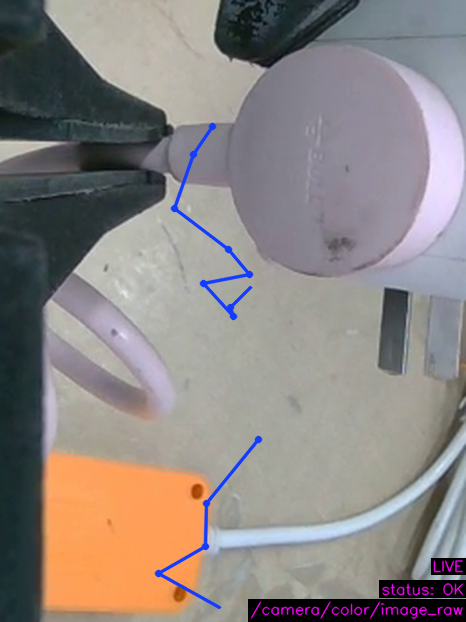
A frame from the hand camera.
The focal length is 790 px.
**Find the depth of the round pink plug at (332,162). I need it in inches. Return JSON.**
{"result_in": 4.4}

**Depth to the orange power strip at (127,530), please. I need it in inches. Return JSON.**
{"result_in": 12.1}

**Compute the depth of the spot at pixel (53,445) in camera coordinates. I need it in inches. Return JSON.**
{"result_in": 12.7}

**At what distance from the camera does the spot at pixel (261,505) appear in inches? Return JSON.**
{"result_in": 15.0}

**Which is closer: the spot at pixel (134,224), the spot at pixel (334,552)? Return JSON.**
{"result": "spot at pixel (134,224)"}

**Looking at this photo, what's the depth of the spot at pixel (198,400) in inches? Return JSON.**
{"result_in": 14.3}

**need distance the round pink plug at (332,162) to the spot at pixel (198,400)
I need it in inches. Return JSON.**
{"result_in": 10.3}

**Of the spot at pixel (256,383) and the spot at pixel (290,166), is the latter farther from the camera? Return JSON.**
{"result": false}

